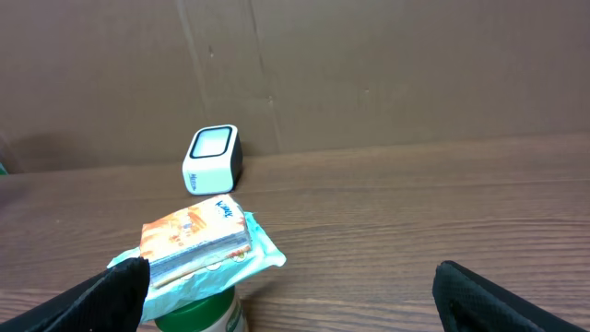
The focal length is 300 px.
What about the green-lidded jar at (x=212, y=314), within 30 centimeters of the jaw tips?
yes

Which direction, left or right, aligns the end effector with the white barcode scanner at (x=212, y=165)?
left

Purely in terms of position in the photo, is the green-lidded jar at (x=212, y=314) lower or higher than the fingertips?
lower

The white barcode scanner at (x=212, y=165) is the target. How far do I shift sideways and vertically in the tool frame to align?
left: 13.9 centimeters and down: 14.1 centimeters

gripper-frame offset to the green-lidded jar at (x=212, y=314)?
left: 6.0 centimeters, down: 12.1 centimeters and forward: 8.2 centimeters

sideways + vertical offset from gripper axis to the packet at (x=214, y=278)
left: 5.6 centimeters and down: 8.9 centimeters

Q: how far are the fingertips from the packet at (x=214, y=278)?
13.6 centimeters

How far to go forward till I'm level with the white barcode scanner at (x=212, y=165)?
38.9 centimeters

